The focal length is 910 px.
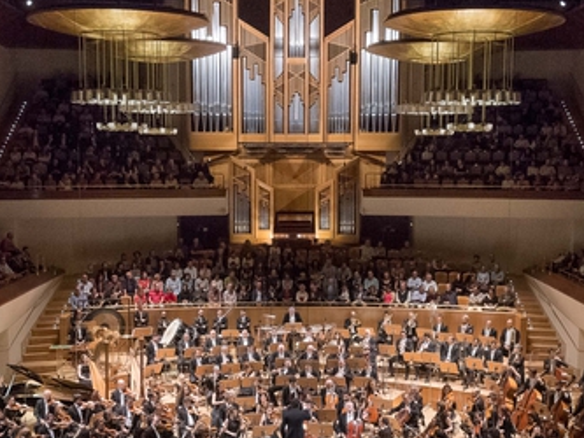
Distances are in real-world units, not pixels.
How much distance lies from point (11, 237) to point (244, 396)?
6999 mm

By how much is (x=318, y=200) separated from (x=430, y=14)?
9770mm

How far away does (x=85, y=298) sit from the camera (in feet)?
51.0

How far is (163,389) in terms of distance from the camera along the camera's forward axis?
1297 centimetres

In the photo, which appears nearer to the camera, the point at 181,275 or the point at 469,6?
the point at 469,6

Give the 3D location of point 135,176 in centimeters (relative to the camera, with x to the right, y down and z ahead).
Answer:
(-307, -83, 1788)

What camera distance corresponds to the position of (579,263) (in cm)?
1591

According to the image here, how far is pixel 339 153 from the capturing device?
61.2 feet

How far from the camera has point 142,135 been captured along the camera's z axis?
1929cm

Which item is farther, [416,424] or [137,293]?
[137,293]

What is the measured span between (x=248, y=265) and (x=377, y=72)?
16.6 feet

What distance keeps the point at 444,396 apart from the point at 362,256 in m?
6.22

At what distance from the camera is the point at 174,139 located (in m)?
19.2

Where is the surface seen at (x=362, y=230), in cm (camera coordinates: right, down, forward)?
(150, 26, 1945)

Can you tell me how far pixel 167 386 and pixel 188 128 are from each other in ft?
25.3

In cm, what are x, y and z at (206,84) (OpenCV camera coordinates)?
(-178, -276, 1893)

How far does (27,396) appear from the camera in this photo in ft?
38.9

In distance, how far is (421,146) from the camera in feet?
62.5

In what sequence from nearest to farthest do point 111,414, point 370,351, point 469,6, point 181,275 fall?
point 469,6 → point 111,414 → point 370,351 → point 181,275

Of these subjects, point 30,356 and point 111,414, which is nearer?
point 111,414

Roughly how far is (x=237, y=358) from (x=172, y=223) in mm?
6436

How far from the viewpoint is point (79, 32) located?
1033cm

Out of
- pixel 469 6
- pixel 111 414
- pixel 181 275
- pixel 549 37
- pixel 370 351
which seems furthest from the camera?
pixel 549 37
